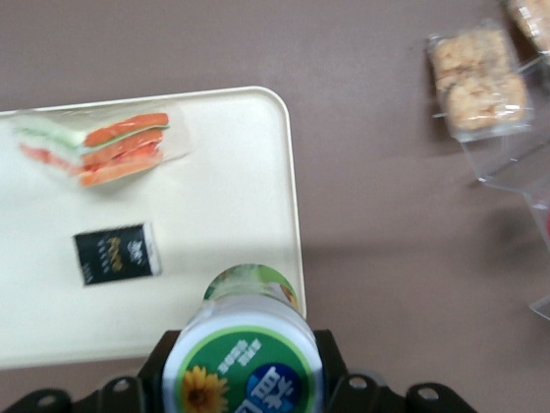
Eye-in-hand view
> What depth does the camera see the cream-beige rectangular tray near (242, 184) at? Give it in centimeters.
39.4 cm
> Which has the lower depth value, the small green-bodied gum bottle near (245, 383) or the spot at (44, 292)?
The small green-bodied gum bottle near (245, 383)
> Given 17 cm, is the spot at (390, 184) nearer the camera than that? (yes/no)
No
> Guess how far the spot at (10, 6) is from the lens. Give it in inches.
14.9 in
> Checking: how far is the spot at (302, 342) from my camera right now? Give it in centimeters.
12.0 cm
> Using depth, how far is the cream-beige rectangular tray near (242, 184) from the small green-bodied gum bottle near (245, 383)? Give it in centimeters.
28.6 cm
